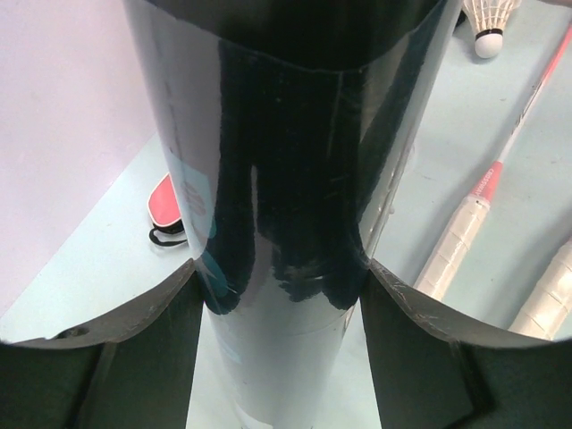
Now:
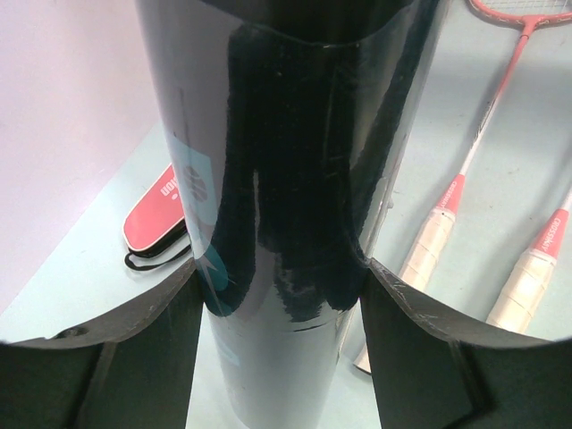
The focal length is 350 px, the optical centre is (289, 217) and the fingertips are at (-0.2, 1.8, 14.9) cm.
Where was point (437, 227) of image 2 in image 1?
[470, 215]
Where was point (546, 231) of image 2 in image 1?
out of view
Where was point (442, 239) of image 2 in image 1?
[475, 229]
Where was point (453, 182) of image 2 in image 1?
[490, 170]
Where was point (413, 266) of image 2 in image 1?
[443, 255]
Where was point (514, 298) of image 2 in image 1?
[550, 292]
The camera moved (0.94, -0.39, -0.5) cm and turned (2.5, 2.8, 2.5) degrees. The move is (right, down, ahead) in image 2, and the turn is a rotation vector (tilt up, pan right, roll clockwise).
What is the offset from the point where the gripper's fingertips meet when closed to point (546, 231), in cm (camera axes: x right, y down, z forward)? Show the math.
In image 1: out of view, so can't triangulate
Depth by eye: about 28.4 cm
Right of the camera: about 21.2 cm
Down from the camera: about 1.1 cm
From the fingertips = (right, down, depth) - fingertips = (21.2, 1.1, 28.4) - (-0.2, 1.8, 14.9) = (21.4, -0.7, 13.5) cm
Between the fingers? no
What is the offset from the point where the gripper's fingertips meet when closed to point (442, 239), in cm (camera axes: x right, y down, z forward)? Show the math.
In image 1: (475, 229)
Lens distortion: small
With the camera's turn undone = (475, 229) rotated by (-2.5, -2.8, -2.5) degrees = (455, 236)
Disparity in x = 455 - 442 = 13 px
Pixels from centre = 455 - 289 = 166 px
Depth = (focal length * move right - pixels from centre * move ahead) / disparity = (350 * 0.94 - 166 * (-0.5)) / 13 = (329 - (-83)) / 13 = 412 / 13 = 31.7 cm
Right of the camera: about 14.0 cm
Down from the camera: about 2.1 cm
From the fingertips = (right, down, depth) - fingertips = (14.0, 2.1, 31.7) - (-0.2, 1.8, 14.9) = (14.2, 0.3, 16.8) cm
Between the fingers? no
